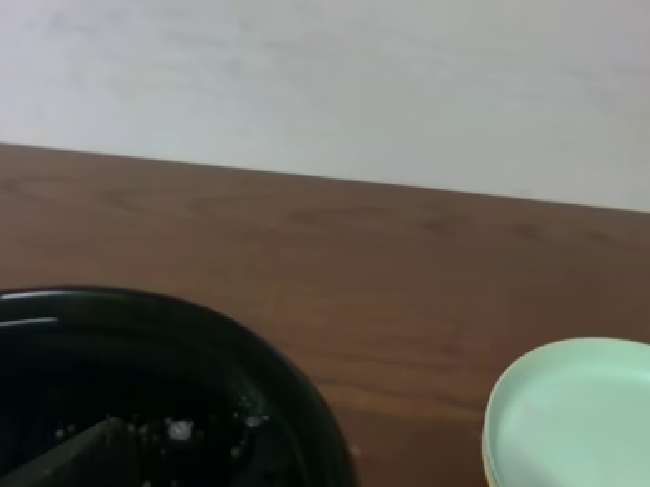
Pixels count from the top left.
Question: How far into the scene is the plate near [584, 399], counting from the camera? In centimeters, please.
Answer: 33.3 cm.

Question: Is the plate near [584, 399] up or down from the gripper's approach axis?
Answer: Down.

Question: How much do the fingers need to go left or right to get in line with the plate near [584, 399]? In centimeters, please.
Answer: 12.2 cm right.

